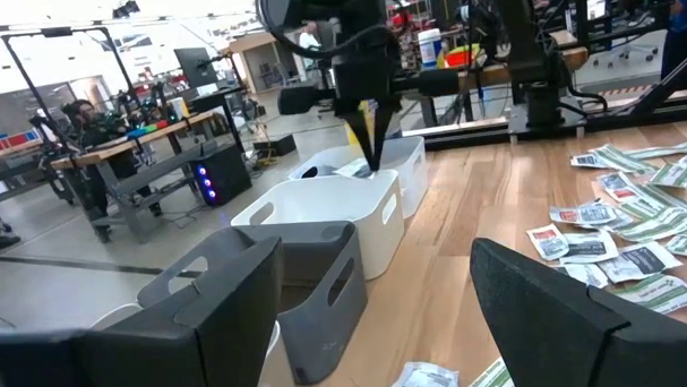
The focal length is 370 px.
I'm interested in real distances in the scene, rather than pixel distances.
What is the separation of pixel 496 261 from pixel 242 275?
0.061m

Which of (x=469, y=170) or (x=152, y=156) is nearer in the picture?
(x=469, y=170)

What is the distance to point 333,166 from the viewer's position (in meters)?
0.677

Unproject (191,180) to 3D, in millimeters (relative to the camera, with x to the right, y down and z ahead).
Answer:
(-1460, -124, 3555)

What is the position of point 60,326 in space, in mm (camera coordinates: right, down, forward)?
(-1698, 800, 2211)

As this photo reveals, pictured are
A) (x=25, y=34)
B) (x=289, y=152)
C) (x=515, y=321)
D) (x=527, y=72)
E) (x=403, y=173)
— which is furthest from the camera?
(x=289, y=152)

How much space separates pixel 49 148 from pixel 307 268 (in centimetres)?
397.6

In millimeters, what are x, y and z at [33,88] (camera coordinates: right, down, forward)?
(-2694, -909, 3214)

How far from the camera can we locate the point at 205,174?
11.191ft

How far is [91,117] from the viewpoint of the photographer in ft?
10.372

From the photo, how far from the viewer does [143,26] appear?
15.841 ft

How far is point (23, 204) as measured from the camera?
198.44 inches

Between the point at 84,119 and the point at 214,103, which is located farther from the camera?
the point at 214,103

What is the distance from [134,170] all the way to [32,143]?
3.054 metres

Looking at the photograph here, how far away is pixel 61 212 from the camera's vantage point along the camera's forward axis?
4.811 meters

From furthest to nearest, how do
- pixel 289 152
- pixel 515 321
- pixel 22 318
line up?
1. pixel 289 152
2. pixel 22 318
3. pixel 515 321

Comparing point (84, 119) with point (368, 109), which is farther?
point (84, 119)

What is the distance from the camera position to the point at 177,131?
3.445 meters

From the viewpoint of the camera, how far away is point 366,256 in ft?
1.285

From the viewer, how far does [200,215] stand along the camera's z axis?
3.410 meters

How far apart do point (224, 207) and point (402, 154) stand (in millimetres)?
3100

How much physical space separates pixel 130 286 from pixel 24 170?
3.997 m

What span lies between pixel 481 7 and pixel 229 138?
2783 mm
